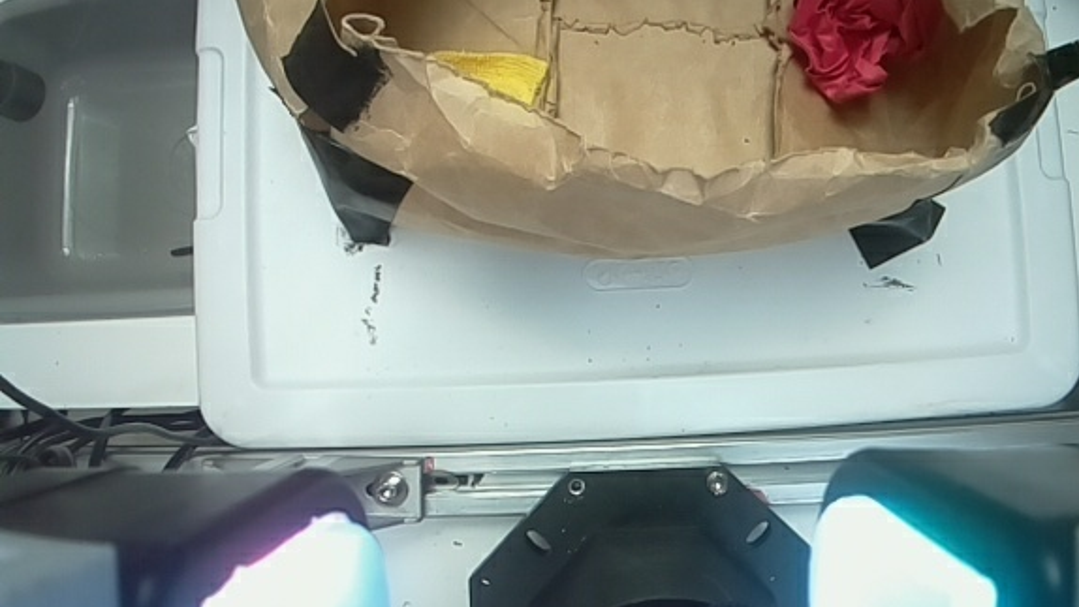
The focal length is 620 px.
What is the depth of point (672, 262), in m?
0.278
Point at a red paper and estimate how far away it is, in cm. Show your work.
Position in the image: (860, 29)
Edge pixels: (793, 8), (914, 61)
Size in pixels = √((914 − 793)² + (61 − 8)²) = 132 px
Real size ≈ 5.6 cm
Depth = focal length × real size / size in pixels = 620 × 5.6 / 132 = 26.3 cm
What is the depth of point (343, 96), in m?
0.166
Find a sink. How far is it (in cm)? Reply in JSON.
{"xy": [94, 170], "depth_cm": 33.7}
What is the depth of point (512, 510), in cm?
27.4
